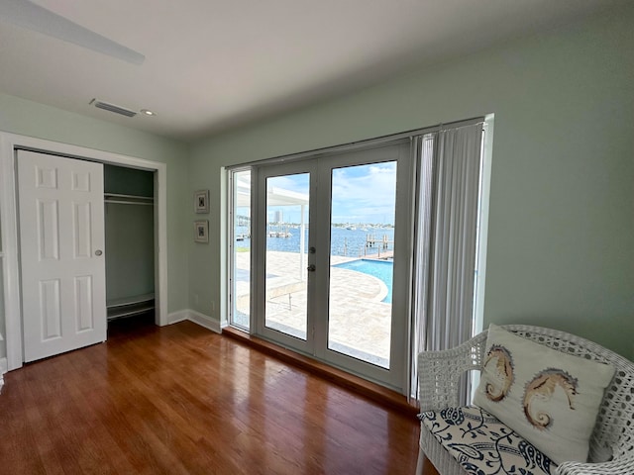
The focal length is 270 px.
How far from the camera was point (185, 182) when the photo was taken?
3744 millimetres

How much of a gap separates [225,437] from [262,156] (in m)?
2.46

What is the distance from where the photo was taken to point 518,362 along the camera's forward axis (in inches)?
49.8

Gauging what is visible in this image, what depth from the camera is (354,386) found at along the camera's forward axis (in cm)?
224

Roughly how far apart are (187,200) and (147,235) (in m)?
0.89

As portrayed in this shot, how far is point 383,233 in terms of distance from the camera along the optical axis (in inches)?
87.4

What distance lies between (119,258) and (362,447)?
384 centimetres

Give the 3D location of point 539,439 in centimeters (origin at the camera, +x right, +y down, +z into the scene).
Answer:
(92, 84, 110)

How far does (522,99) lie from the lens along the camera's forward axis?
1.55m

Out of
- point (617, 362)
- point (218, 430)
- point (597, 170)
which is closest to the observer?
point (617, 362)

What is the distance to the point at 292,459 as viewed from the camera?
5.14ft

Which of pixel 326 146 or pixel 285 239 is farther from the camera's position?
pixel 285 239

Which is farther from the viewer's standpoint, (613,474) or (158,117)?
(158,117)

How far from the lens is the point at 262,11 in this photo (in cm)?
138

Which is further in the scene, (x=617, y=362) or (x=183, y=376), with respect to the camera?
(x=183, y=376)

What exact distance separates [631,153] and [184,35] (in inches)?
96.6

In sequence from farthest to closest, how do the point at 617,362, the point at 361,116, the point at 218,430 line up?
the point at 361,116 > the point at 218,430 > the point at 617,362

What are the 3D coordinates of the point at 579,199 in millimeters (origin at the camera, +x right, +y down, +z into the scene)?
(1393, -203, 1423)

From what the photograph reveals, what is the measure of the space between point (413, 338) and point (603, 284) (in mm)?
1116

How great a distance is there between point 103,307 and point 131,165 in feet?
5.55

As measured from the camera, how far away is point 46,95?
2.35 meters

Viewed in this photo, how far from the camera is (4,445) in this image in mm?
1612

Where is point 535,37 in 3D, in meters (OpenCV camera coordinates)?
(1.23, -1.13, 1.50)
